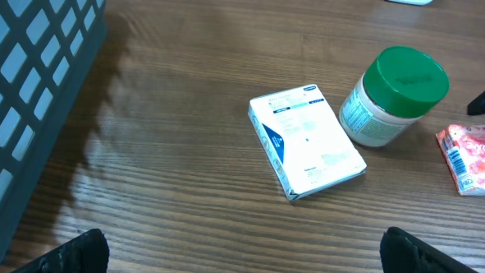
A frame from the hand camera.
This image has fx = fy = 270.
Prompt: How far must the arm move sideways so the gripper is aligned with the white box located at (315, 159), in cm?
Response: 6.6 cm right.

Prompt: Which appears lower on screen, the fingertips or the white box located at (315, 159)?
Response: The fingertips.

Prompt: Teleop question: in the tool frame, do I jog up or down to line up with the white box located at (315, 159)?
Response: Down.

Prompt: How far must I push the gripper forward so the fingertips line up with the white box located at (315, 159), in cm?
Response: 15.2 cm.

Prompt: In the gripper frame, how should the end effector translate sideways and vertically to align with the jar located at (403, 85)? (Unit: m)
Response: 0.135 m right, 0.021 m up.

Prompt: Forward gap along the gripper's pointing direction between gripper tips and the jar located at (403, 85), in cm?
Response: 15.6 cm.

